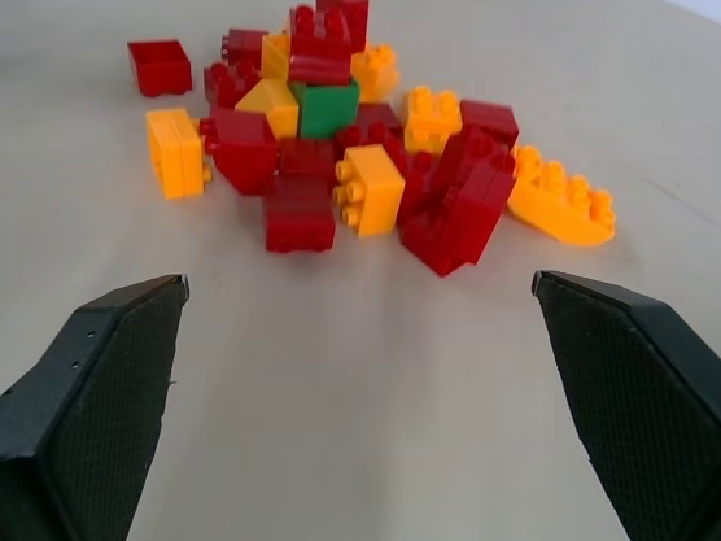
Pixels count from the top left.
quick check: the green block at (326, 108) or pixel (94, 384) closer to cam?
It looks like pixel (94, 384) is nearer.
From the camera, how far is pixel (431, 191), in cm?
The camera is 25.0 cm from pixel (431, 191).
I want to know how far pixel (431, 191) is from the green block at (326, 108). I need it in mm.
That's roughly 72 mm.
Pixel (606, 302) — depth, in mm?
The depth is 81 mm.
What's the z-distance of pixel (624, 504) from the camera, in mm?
Around 75 mm.
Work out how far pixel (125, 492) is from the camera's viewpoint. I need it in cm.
Close to 7.0 cm.
